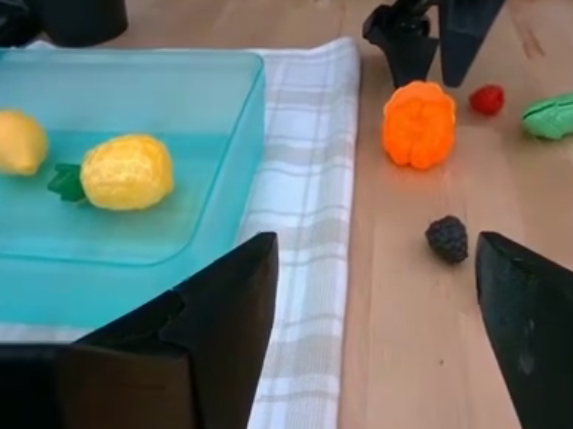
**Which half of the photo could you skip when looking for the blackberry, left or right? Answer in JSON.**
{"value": "left"}

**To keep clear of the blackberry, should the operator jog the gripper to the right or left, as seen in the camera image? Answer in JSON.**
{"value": "left"}

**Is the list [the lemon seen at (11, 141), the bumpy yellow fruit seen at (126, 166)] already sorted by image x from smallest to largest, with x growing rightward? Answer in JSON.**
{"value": "yes"}

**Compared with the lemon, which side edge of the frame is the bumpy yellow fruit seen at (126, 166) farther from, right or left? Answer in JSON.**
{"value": "left"}

